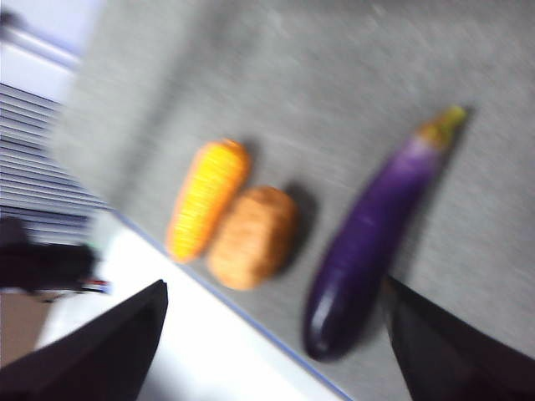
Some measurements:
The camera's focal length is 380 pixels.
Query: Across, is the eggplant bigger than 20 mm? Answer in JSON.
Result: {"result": true}
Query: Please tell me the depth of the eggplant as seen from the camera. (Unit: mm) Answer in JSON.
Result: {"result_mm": 251}
